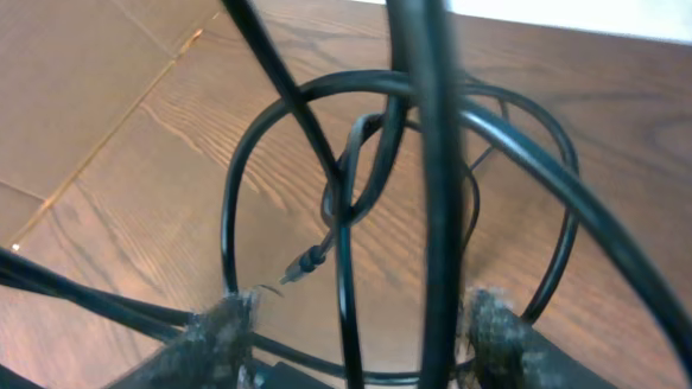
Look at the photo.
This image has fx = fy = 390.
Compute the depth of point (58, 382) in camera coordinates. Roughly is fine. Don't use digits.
Fifty-three centimetres.

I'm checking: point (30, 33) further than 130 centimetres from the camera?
No.

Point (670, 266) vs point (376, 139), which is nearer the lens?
Point (670, 266).

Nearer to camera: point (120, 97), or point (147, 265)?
Point (147, 265).

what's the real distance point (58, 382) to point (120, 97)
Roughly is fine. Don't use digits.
Fifty-three centimetres.

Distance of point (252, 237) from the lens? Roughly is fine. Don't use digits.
Forty-nine centimetres.

